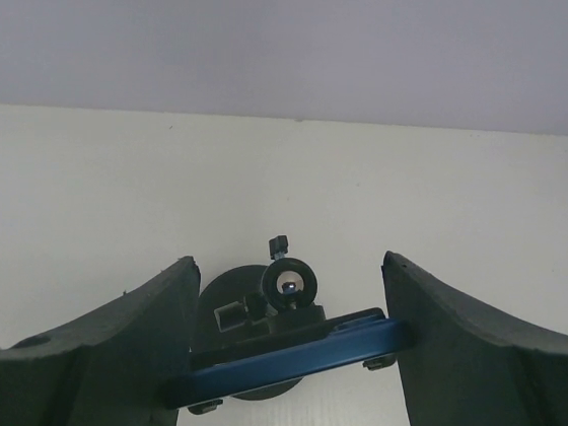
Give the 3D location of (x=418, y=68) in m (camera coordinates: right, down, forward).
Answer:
(0.132, -0.142, 0.385)

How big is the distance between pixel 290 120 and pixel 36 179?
258mm

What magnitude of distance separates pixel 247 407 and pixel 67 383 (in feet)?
0.951

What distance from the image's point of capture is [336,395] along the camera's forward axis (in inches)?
13.19

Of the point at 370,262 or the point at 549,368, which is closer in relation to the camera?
the point at 549,368

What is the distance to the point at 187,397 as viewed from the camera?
10.8 cm

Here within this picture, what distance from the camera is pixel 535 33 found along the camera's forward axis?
347 millimetres

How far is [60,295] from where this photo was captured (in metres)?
0.335

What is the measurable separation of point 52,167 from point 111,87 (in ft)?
0.316

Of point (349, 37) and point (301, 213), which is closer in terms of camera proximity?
point (349, 37)

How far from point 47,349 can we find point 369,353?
0.078m

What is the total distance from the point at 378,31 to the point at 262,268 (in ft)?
0.762

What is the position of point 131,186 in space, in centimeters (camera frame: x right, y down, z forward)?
(-14.6, -2.6, 38.3)

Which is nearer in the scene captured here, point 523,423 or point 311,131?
point 523,423

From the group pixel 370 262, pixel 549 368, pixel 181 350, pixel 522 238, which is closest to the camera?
pixel 549 368

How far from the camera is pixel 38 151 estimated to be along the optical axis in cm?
38.3

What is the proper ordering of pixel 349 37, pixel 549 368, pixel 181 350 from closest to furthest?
1. pixel 549 368
2. pixel 181 350
3. pixel 349 37

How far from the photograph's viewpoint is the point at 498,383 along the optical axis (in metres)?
0.065

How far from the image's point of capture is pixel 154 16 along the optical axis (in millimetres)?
325

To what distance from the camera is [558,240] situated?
16.97 inches

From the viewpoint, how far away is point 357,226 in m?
0.401

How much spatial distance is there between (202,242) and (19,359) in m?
0.316

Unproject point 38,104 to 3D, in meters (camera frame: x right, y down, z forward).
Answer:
(-0.252, -0.111, 0.410)
